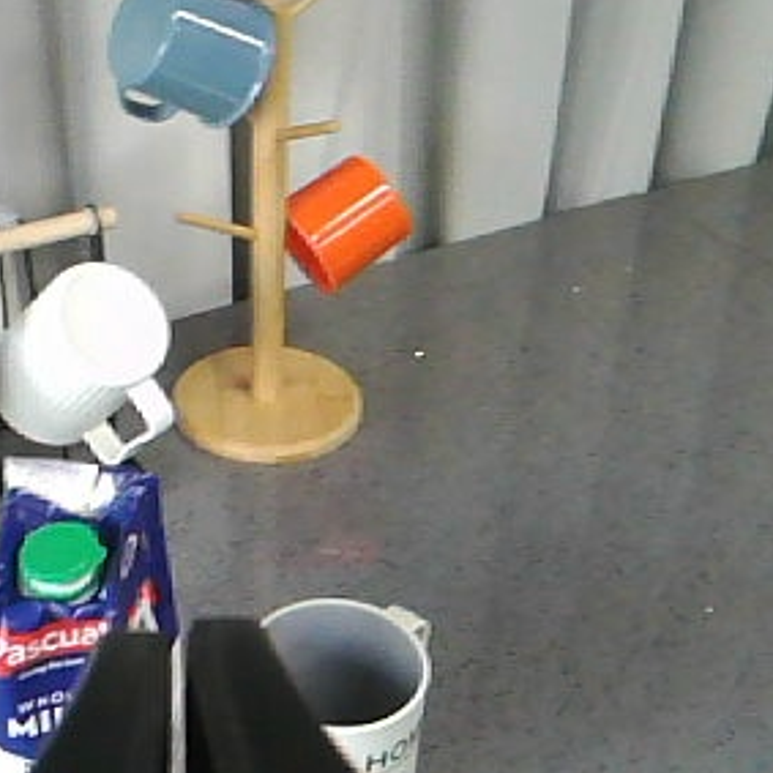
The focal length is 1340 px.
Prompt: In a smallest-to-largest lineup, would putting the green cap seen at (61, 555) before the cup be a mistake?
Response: no

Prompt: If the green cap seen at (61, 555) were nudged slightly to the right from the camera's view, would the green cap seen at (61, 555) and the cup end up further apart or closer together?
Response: closer together

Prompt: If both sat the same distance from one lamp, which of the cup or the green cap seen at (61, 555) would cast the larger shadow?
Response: the cup

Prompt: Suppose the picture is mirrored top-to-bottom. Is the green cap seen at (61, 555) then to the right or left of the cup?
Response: left

